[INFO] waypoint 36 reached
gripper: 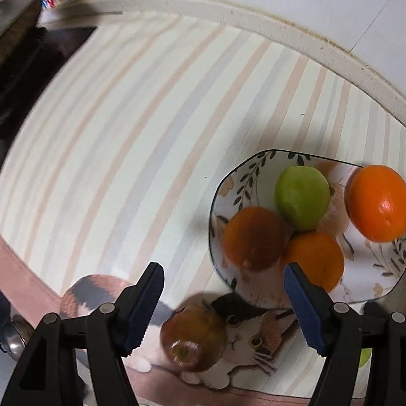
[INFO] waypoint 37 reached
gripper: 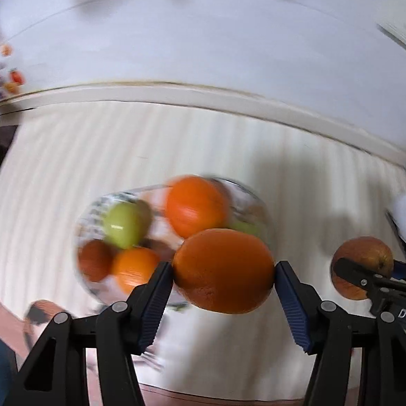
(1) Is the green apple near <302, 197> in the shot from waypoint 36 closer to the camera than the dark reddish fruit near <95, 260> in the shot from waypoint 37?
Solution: Yes
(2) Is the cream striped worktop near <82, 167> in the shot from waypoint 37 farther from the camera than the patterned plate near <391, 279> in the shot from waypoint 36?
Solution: Yes
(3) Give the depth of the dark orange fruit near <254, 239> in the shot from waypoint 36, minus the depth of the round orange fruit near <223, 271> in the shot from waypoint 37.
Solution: 59mm
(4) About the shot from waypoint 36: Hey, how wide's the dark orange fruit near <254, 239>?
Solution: ~54mm
